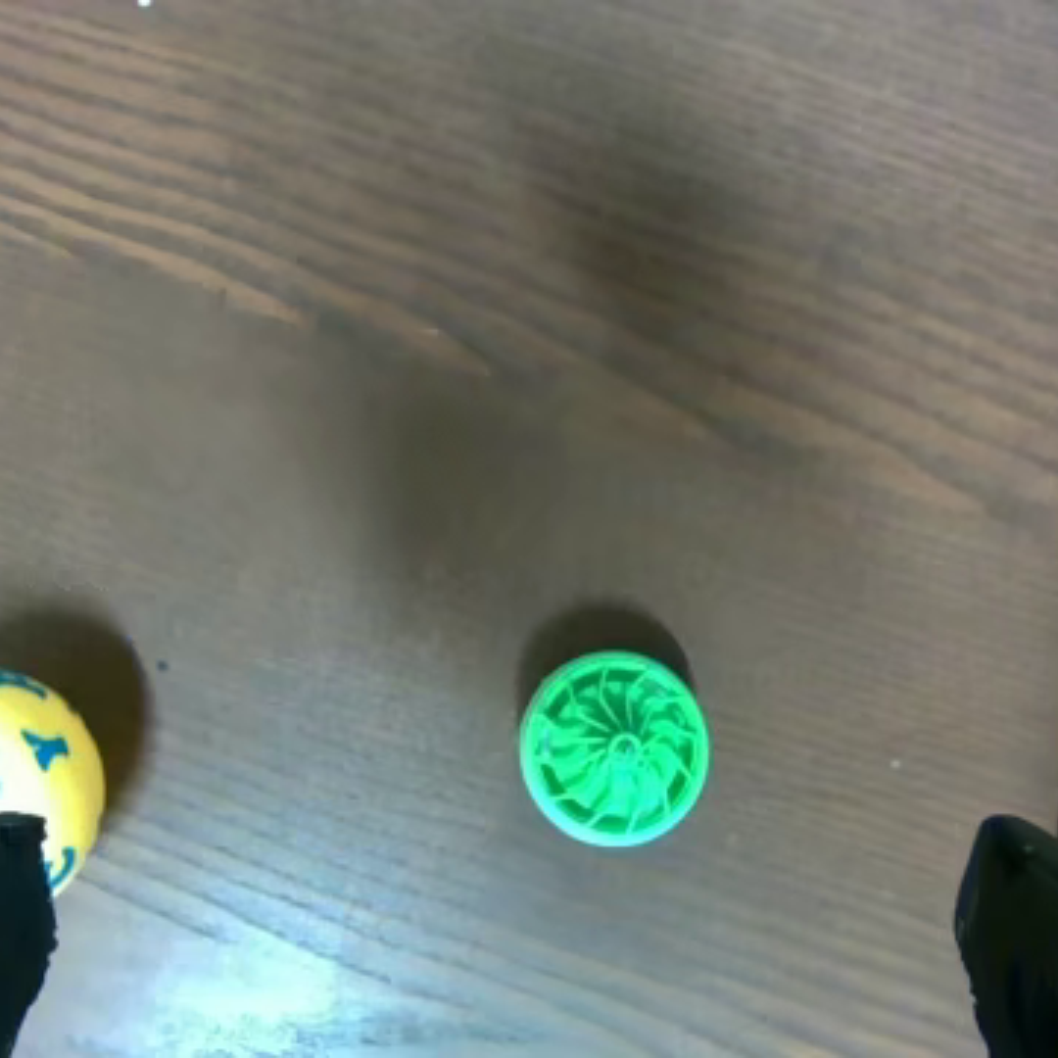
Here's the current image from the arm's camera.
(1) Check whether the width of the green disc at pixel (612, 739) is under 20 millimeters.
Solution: no
